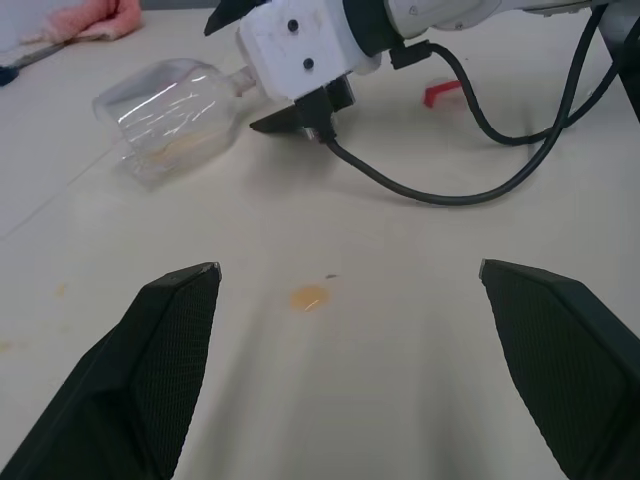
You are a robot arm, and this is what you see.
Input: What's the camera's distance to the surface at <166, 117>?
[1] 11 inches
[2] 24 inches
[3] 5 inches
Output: 1
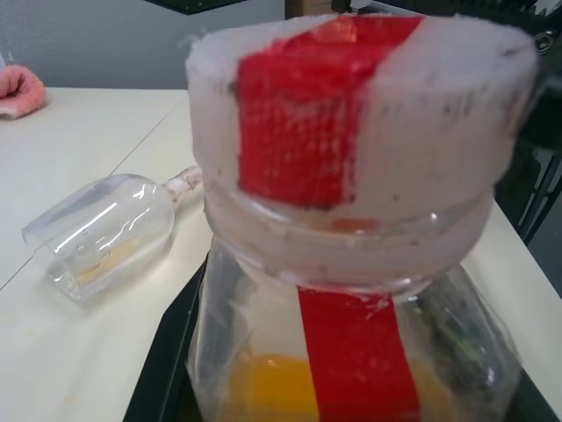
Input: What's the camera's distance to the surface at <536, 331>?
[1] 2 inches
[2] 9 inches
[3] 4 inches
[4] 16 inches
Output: 2
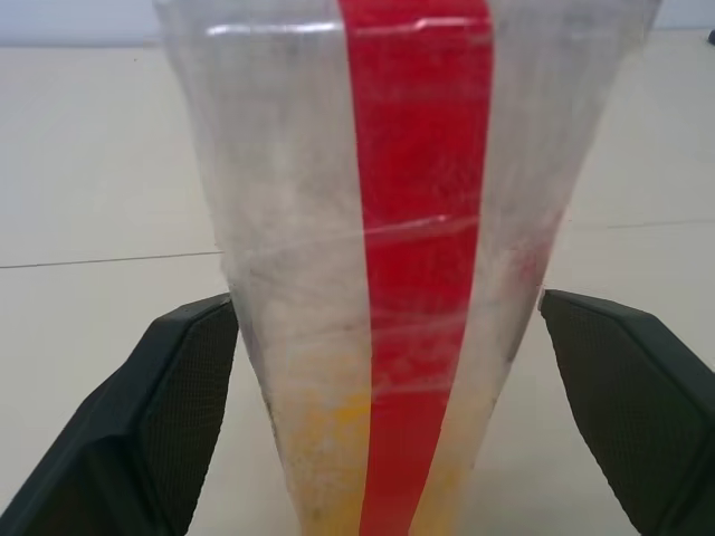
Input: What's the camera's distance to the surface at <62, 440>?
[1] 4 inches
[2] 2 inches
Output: 2
